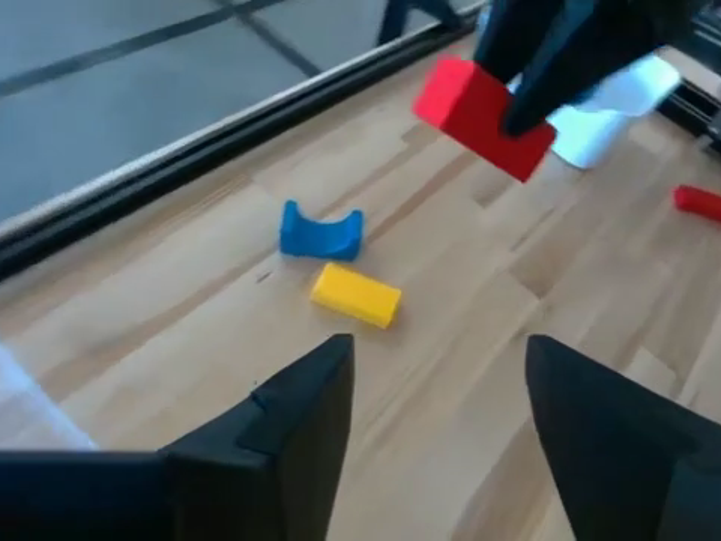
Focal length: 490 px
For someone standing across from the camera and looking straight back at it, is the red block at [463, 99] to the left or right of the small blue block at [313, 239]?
left
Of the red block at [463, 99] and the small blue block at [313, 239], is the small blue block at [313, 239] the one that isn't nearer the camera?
yes
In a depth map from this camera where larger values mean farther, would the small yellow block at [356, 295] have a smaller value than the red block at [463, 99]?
no
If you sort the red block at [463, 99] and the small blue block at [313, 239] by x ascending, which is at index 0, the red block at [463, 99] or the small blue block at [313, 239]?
the small blue block
